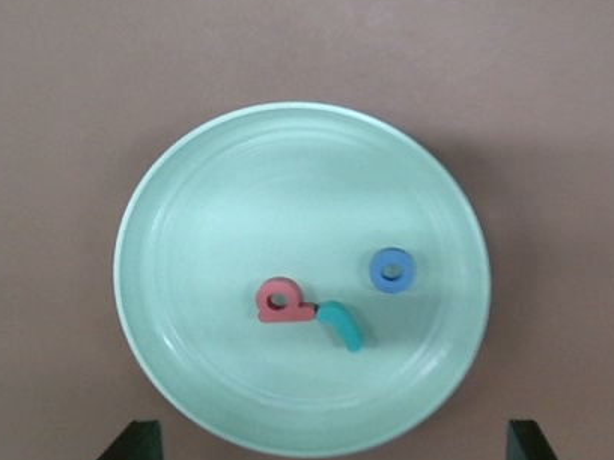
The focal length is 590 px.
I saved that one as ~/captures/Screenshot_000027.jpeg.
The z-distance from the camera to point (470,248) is 29.9cm.
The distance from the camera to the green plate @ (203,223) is 32.8cm.
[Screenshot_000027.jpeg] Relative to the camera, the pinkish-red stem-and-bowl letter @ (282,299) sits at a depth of 33.6cm.
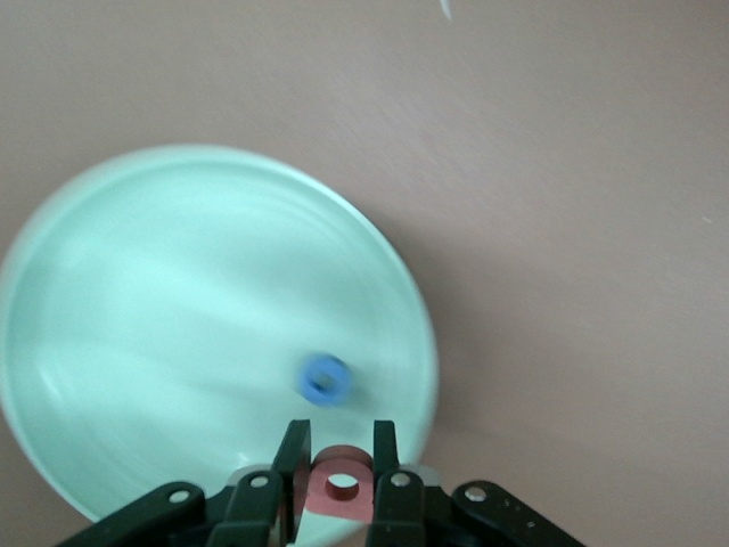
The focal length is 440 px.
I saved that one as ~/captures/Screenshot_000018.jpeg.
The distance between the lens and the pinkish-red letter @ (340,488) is 15.5cm.
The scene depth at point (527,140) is 21.0cm.
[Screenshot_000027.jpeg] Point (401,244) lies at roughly 32.0cm from the camera.
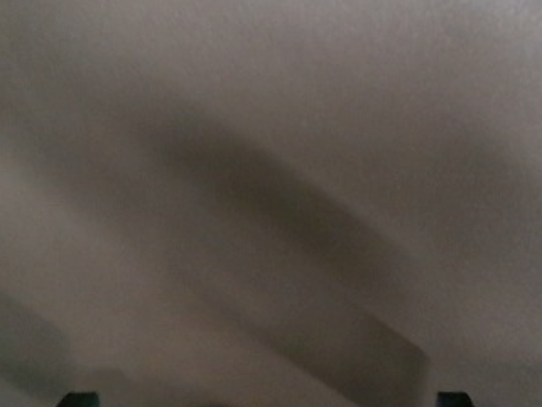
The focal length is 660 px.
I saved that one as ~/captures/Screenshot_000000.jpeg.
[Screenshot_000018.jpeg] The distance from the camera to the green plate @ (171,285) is 21.3cm.
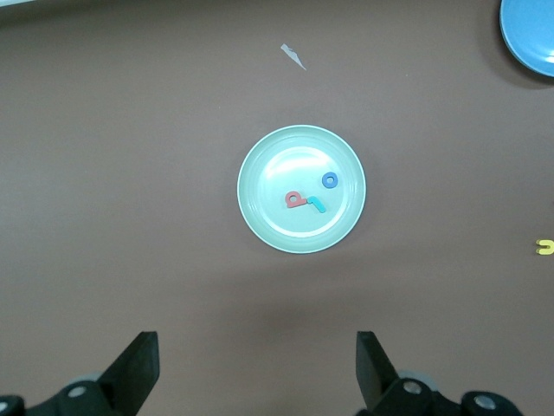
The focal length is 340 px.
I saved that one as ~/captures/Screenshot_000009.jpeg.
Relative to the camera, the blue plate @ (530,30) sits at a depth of 51.2cm.
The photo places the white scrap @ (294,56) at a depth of 53.4cm.
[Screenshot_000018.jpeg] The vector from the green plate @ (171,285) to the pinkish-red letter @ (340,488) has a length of 12.5cm.
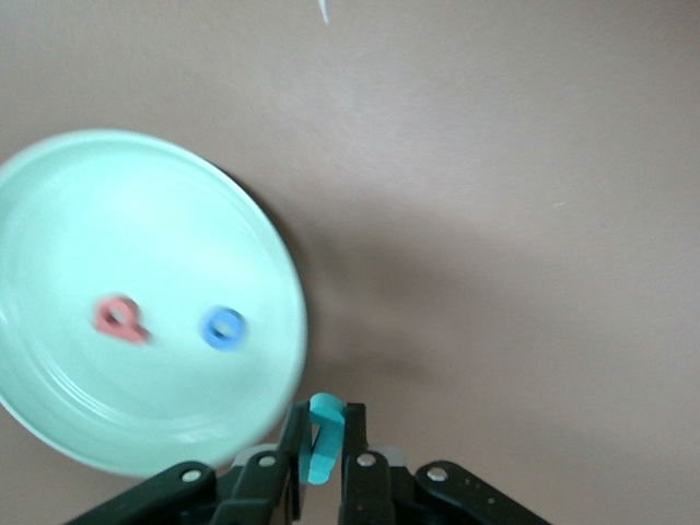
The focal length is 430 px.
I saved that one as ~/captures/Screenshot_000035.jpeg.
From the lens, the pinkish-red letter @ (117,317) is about 25.8cm away.
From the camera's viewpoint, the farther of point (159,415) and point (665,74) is point (159,415).
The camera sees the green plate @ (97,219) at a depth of 24.5cm.
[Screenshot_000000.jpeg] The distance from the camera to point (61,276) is 15.9cm.
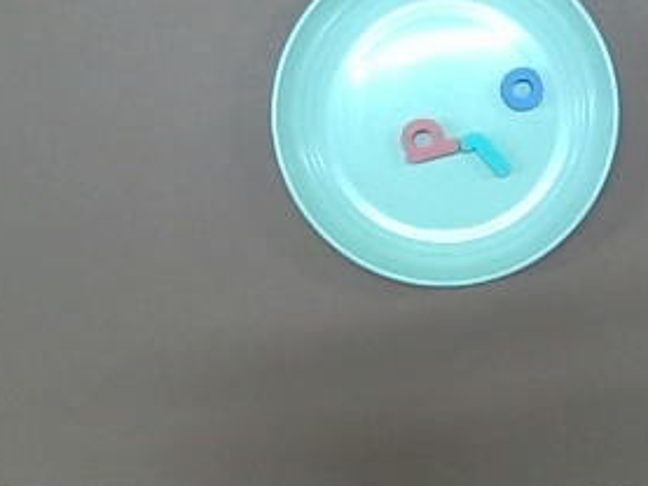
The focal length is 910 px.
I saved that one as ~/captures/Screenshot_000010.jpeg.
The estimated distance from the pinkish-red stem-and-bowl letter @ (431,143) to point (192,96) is 14.7cm.
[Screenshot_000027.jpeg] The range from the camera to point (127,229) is 31.6cm.
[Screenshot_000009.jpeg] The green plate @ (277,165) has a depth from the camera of 53.6cm.
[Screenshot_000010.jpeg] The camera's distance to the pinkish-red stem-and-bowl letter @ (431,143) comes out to 53.2cm.
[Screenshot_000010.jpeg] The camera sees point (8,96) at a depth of 56.5cm.
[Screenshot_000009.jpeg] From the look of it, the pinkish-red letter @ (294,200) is 53.8cm from the camera.
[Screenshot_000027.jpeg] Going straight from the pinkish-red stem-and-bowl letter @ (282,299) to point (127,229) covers 9.1cm.
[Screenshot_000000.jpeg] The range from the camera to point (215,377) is 16.4cm.
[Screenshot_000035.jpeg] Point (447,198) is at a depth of 24.0cm.
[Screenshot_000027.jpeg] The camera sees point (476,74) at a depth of 30.0cm.
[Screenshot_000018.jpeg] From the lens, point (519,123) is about 20.8cm away.
